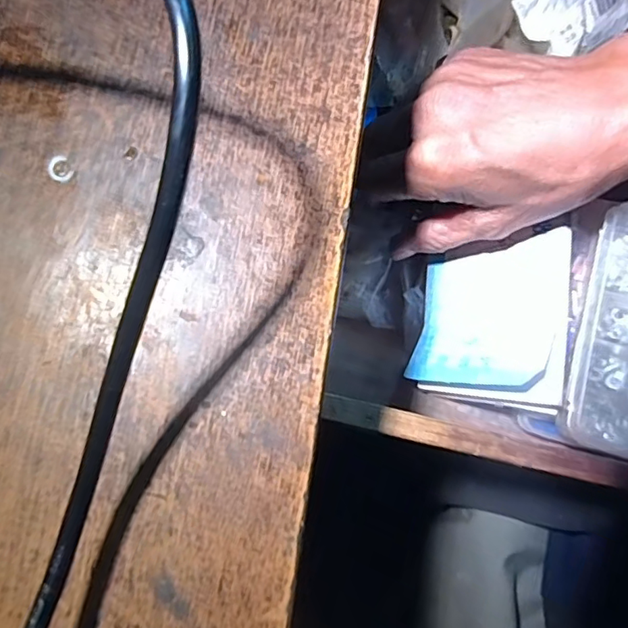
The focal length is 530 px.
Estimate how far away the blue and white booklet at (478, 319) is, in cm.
27.9
